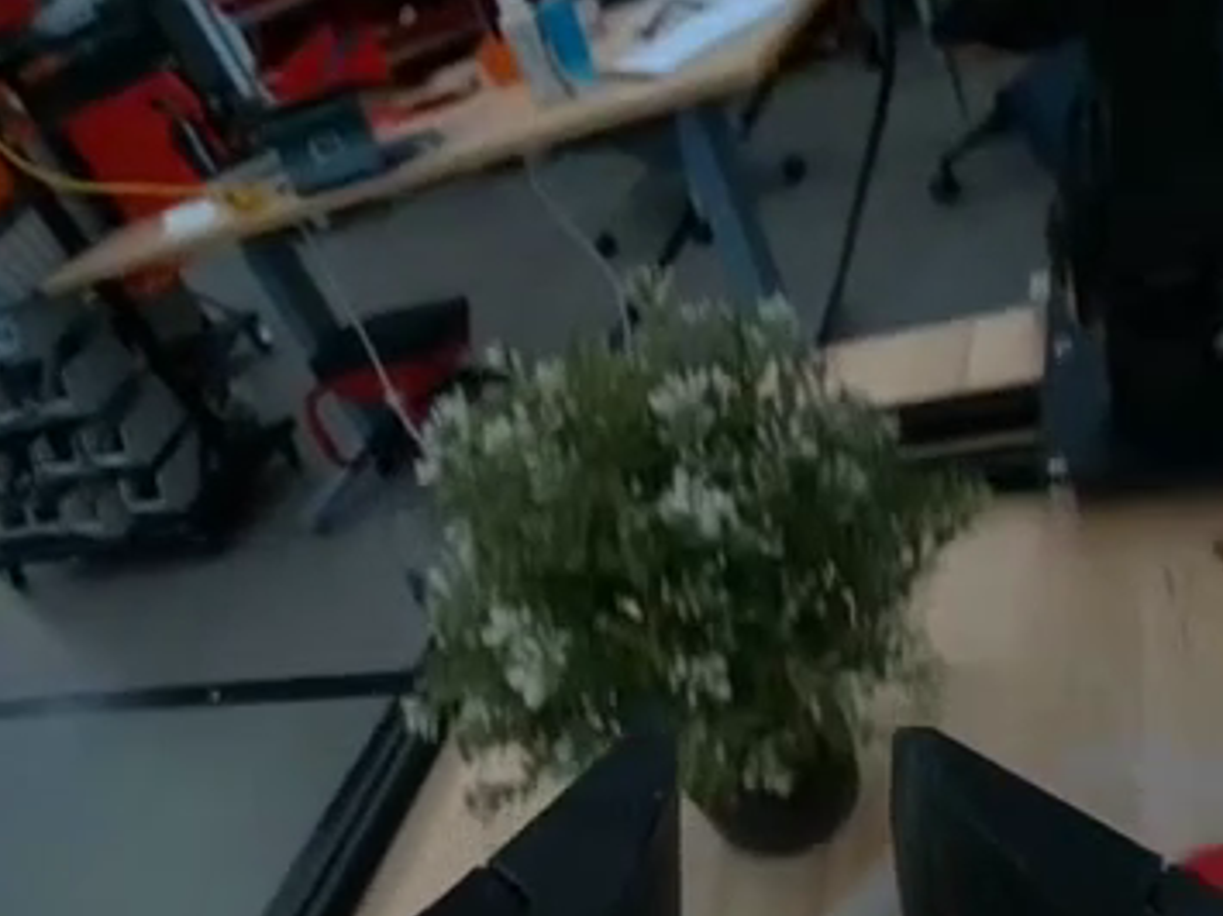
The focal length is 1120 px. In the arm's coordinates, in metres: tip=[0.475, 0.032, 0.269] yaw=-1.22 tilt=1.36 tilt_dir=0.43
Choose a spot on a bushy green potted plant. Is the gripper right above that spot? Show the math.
Bushy green potted plant: at (694, 518)
Spot straight below the gripper: below the image
Gap right in the image ≈ -0.033 m
Gap up in the image ≈ 0.197 m
Image right, in the arm's axes = (cos(yaw), sin(yaw)) = (cos(-1.22), sin(-1.22)) = (0.344, -0.939)
Image up, in the arm's axes = (-sin(yaw), cos(yaw)) = (0.939, 0.344)
Move = gap right × image right + gap up × image up = -0.033 × (0.344, -0.939) + 0.197 × (0.939, 0.344) = (0.174, 0.099) m
Target = tip + move = (0.475, 0.032) + (0.174, 0.099) = (0.649, 0.131) m
Distance to move = √(0.174² + 0.099²) = 0.200 m
Lined up (within 0.02 m)? 0.200 ≥ 0.02, so no
